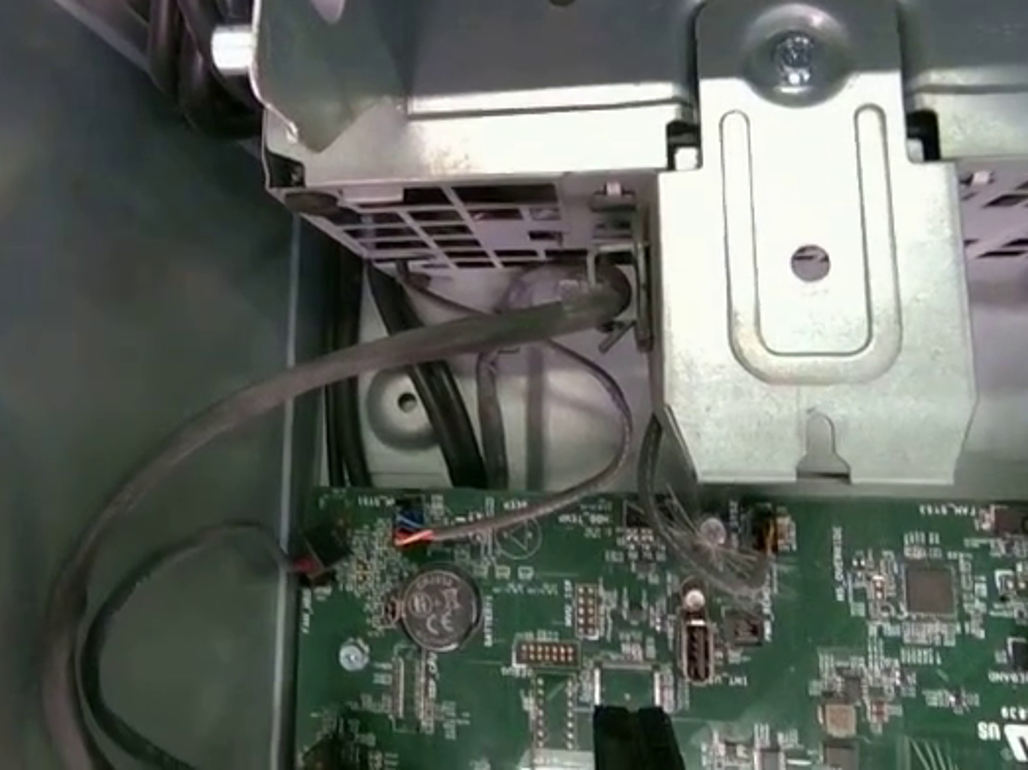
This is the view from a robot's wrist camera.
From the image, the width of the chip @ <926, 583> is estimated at 12 millimeters.
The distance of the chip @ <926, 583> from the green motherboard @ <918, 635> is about 13 millimeters.
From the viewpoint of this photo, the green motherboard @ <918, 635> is 189 millimeters away.
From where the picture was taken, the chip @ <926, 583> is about 190 millimeters away.
